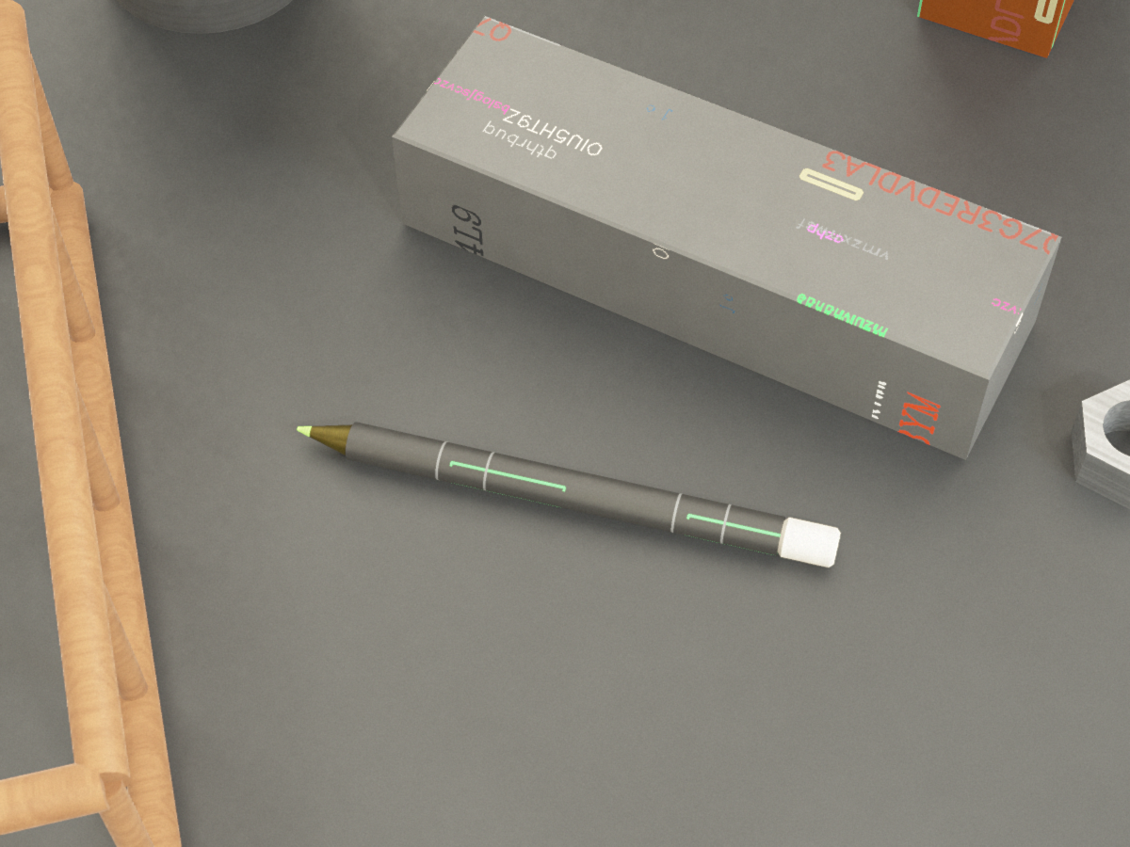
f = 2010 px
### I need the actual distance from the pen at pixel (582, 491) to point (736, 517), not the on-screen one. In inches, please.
1.5

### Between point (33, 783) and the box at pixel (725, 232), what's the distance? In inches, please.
8.4

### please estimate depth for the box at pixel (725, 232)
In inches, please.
19.2

